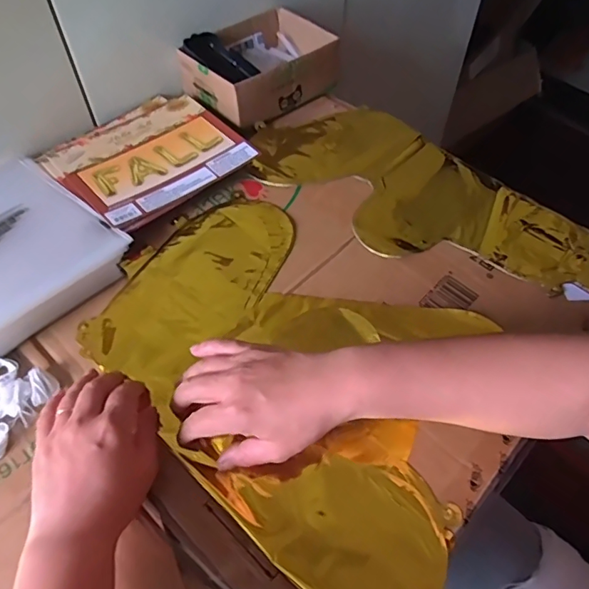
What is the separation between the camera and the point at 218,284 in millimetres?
503

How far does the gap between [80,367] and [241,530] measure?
206 mm

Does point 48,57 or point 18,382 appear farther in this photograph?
point 48,57

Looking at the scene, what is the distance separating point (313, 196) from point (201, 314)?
21.4 cm

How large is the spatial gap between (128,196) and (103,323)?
151 millimetres

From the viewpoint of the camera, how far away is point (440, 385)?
34.8 cm

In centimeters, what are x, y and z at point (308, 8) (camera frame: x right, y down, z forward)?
(2.4, -47.6, 82.2)

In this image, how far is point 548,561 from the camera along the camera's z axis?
1.555ft

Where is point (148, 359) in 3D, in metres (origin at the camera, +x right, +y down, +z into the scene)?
(-0.132, 0.059, 0.456)

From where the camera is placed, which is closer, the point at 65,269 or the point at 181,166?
the point at 65,269

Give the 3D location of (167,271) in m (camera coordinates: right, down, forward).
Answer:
(-0.130, -0.024, 0.512)

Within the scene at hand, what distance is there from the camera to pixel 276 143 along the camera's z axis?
0.650m

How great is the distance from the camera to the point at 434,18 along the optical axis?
126.7 centimetres

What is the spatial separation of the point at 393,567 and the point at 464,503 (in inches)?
3.06

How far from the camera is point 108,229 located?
0.515 metres

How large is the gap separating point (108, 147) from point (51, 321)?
9.33 inches

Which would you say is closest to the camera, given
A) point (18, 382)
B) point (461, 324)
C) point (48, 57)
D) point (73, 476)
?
point (73, 476)

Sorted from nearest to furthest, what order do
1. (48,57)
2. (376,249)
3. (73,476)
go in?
(73,476)
(376,249)
(48,57)

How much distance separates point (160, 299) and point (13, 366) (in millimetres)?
139

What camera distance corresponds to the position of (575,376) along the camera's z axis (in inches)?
13.33

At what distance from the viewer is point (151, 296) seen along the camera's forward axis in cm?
49.5

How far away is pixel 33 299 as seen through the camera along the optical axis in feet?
1.538

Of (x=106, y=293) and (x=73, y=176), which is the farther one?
(x=73, y=176)
